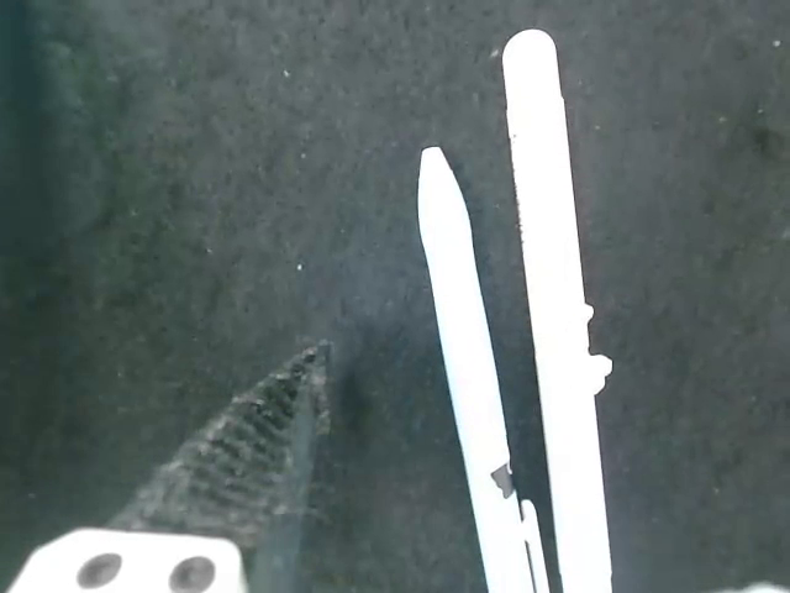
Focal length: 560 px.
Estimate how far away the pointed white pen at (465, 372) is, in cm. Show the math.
True size ≈ 1.2 cm
Edges: (447, 376), (495, 367)
Size in the image = sqrt((495 - 447)^2 + (376 - 367)^2) = 49 px
Distance from the camera = focal length * true size / size in the image = 560 * 1.2 / 49 = 13.7 cm
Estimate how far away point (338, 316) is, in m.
0.136
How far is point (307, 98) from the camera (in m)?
0.131
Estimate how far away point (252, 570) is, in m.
0.075
